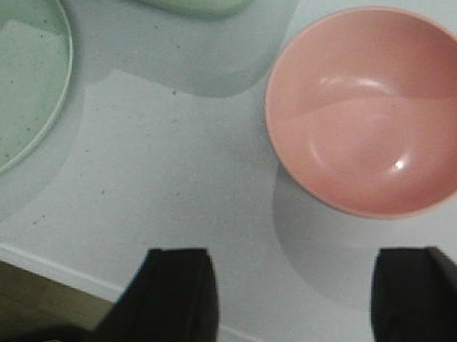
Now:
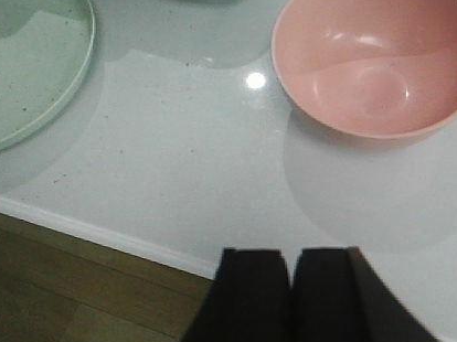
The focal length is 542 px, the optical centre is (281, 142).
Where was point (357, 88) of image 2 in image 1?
[353, 132]
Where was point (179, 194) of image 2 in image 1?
[163, 242]
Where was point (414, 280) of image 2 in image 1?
out of view
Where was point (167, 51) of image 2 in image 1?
[152, 74]
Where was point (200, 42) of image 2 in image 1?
[188, 65]
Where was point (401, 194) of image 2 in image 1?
hidden
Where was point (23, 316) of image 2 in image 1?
hidden
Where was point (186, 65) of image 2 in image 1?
[172, 92]
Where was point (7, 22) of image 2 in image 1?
out of view
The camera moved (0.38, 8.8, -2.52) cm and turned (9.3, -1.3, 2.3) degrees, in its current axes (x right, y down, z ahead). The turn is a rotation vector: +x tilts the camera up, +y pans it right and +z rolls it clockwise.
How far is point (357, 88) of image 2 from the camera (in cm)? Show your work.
Match in image 1: (353, 132)
Lens distortion: small
With the camera's turn undone = (353, 132) rotated by (-9.3, 1.3, -2.3) degrees = (368, 217)
Parallax in y = 217 - 88 = 129 px
Pixels from centre = 217 - 142 = 75 px
Depth = (focal length * move down - pixels from centre * move ahead) / parallax = (542 * 8.8 - 75 * (-2.52)) / 129 = (4769.6 - (-189)) / 129 = 4958.6 / 129 = 38.4 cm
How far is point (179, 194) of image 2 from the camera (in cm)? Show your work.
Match in image 1: (163, 242)
Lens distortion: small
With the camera's turn undone = (163, 242) rotated by (-9.3, 1.3, -2.3) degrees = (177, 341)
Parallax in y = 341 - 194 = 147 px
Pixels from centre = 341 - 142 = 199 px
Depth = (focal length * move down - pixels from centre * move ahead) / parallax = (542 * 8.8 - 199 * (-2.52)) / 147 = (4769.6 - (-501.48)) / 147 = 5271.08 / 147 = 35.9 cm
